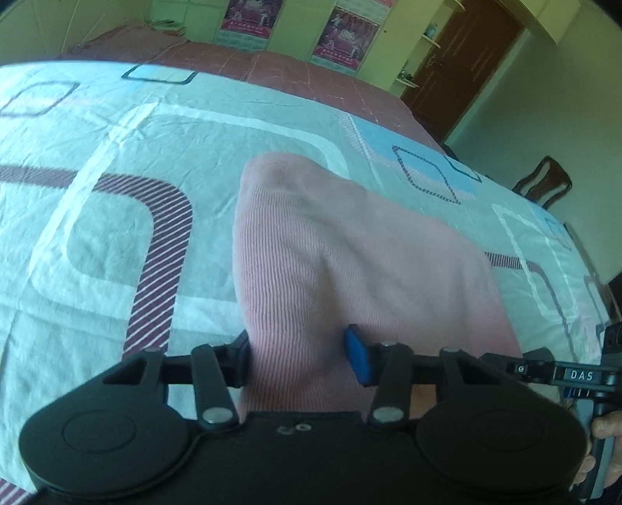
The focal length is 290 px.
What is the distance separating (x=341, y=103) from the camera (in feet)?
3.718

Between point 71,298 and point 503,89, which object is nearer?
point 71,298

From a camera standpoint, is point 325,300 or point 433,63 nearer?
point 325,300

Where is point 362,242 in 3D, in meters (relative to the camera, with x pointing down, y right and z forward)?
(-0.015, 0.041, 0.203)

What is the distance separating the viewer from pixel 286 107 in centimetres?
36.1

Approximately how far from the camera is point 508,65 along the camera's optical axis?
2.064 meters

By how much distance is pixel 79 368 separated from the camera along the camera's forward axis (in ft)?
0.368

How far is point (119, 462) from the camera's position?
0.125ft

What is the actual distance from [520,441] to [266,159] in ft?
0.767

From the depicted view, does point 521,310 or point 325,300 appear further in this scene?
point 521,310

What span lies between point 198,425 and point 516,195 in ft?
2.717

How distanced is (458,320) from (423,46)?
9.709 feet

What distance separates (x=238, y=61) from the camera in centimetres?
122.8

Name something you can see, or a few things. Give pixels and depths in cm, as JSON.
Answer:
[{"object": "patterned bedsheet", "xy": [117, 241], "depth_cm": 16.3}, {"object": "pink ribbed garment", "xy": [342, 249], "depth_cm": 18.6}]

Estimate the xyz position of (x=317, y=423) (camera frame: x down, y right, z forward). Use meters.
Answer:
(0.036, 0.003, 0.058)

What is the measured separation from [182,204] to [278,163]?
8.2 cm

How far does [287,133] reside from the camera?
1.031 ft

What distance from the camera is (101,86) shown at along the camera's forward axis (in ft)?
0.838
